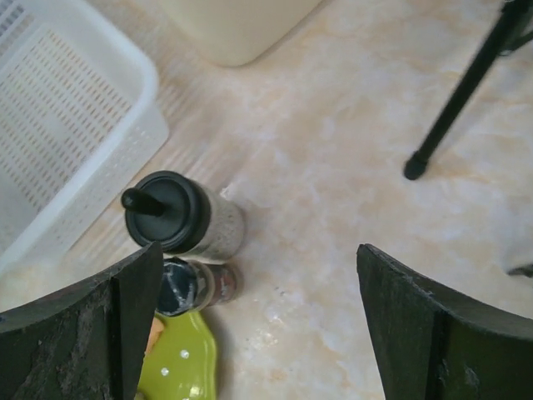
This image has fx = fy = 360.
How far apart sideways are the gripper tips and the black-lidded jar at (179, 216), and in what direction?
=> left 60 mm
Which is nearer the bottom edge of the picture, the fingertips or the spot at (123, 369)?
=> the spot at (123, 369)
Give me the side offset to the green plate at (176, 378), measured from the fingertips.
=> left 83 mm
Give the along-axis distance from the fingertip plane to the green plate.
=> approximately 11 mm
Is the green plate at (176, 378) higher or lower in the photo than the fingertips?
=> lower
